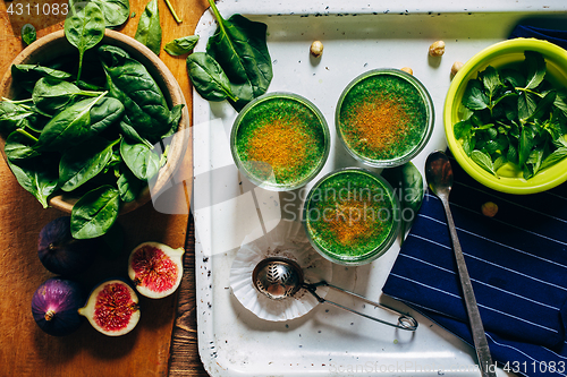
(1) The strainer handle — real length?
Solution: 10.5 cm
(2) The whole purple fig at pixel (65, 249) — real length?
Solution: 5.0 cm
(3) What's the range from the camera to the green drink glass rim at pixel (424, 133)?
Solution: 34.6 cm
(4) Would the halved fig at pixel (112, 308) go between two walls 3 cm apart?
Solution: no
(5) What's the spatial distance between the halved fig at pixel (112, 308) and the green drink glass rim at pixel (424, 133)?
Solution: 30.2 cm
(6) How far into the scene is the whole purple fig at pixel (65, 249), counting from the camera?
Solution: 35.1 cm
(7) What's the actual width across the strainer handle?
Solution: 1.5 cm
